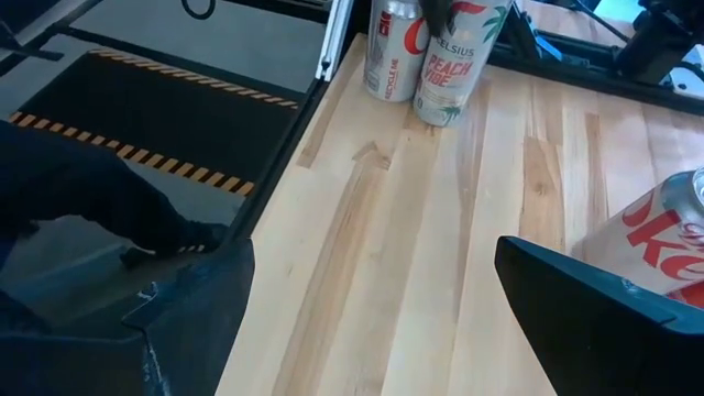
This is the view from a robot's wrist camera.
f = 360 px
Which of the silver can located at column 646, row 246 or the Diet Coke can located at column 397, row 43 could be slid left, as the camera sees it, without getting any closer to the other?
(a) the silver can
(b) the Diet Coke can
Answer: (b)
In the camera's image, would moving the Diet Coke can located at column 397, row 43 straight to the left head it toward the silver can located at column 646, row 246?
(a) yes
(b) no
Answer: (b)
